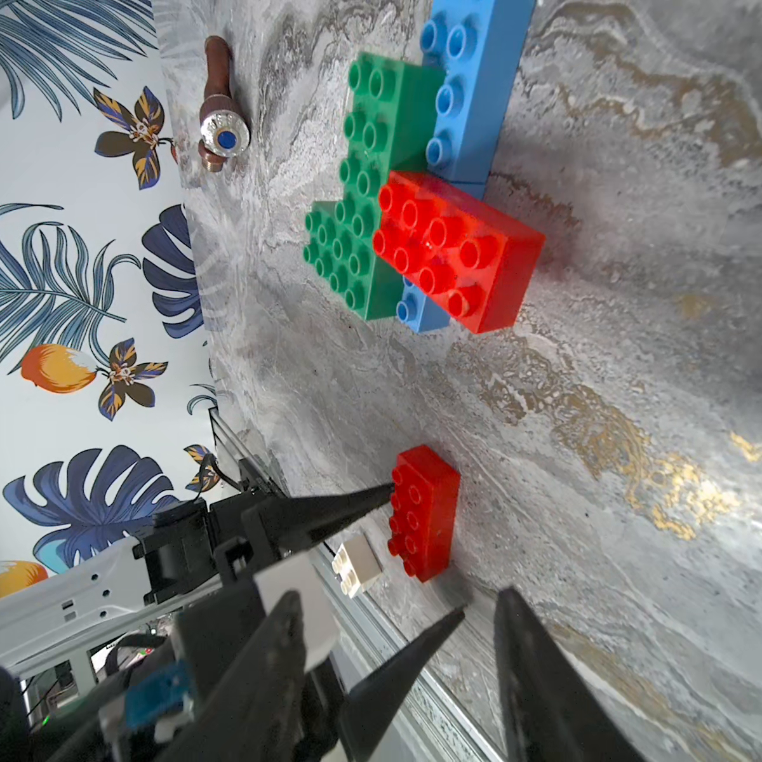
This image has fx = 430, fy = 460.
Q1. If you scanned the image starting at its right edge, which would you reach last, the green brick near (343, 260) or the brown tap?
A1. the brown tap

Q2. Measured horizontally, which is nearer the left border of the photo: the blue brick near (474, 33) or the green brick near (343, 260)?
A2. the green brick

Q3. A robot ignoring depth compares the image sizes of the green brick near (343, 260) and the brown tap. Would it overestimate or underestimate the true size of the brown tap relative to the green brick near (343, 260)?
A3. underestimate

Q4. Moving the green brick near (343, 260) and the brown tap only sideways so that one eclipses the other as seen from the camera, which does the eclipsing, the brown tap or the green brick near (343, 260)?
A4. the green brick

Q5. Answer false or true: in the wrist camera view, the gripper is to the left of the brown tap.
A5. false

